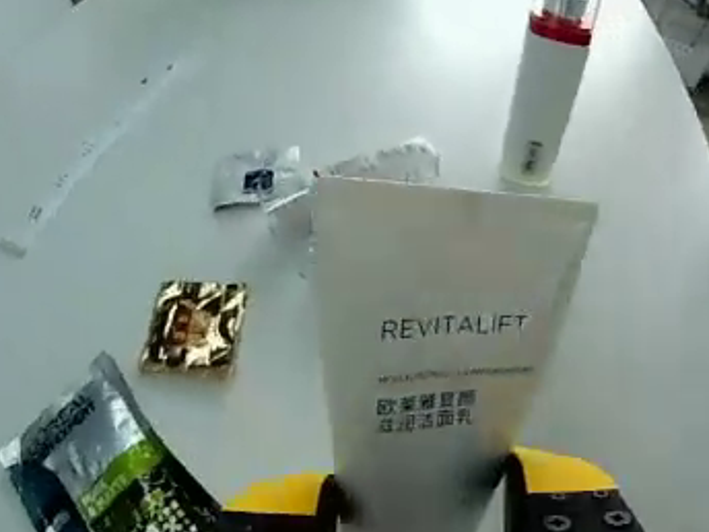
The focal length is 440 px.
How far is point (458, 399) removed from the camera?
0.09 m

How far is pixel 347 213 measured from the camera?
0.242ft

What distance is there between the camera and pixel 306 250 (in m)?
0.28

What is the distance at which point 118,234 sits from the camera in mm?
302

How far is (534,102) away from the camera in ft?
0.79

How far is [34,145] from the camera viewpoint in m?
0.39

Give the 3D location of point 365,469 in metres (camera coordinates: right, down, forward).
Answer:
(0.002, 0.046, 0.092)

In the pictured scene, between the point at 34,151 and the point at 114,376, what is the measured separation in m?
0.33

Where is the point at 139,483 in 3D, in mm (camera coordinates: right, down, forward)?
(-120, 118, 197)

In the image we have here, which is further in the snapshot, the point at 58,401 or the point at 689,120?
the point at 689,120

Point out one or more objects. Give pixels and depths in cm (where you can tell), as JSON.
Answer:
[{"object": "small tubes", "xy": [351, 170]}, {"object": "tube", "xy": [435, 363], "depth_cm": 8.4}]

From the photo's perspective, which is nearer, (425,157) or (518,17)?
(425,157)

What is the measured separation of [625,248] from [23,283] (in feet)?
1.52

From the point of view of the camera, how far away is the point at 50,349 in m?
0.25

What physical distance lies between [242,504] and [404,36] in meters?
0.48

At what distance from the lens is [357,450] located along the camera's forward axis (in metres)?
0.09

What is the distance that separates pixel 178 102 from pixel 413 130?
24.1 cm

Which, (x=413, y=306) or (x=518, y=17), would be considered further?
(x=518, y=17)
